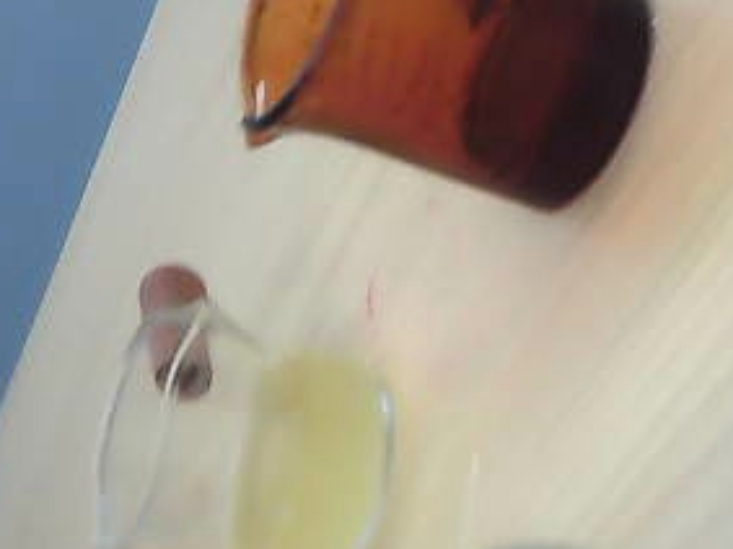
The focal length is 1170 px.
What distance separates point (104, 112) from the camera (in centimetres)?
194.0

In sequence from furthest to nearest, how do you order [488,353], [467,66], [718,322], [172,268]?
[172,268] → [488,353] → [467,66] → [718,322]

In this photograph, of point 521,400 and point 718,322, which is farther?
point 521,400

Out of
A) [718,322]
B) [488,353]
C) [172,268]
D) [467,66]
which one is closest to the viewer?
[718,322]

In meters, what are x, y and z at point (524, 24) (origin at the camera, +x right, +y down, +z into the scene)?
(0.029, -0.045, 0.218)

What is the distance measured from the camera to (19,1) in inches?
71.20

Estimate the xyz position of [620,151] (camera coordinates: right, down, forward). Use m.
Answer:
(0.049, -0.024, 0.228)

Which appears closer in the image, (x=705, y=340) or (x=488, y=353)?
(x=705, y=340)

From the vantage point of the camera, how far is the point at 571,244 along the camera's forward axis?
234mm

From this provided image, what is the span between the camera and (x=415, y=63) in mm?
212

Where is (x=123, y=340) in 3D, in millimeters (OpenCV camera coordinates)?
(-113, 32, 571)

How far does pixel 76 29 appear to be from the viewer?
72.87 inches

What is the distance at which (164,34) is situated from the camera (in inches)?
26.03

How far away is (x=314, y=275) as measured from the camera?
1.194 feet

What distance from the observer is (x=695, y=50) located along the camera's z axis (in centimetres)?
21.5

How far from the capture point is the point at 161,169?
23.10 inches

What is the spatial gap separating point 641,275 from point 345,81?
0.204 feet

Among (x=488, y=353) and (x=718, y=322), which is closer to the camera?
(x=718, y=322)

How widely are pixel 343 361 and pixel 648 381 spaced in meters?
0.118

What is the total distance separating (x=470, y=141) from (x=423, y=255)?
74mm

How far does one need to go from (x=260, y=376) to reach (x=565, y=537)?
0.423ft

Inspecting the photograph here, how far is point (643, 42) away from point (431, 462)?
0.102 m

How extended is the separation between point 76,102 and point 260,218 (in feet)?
5.132
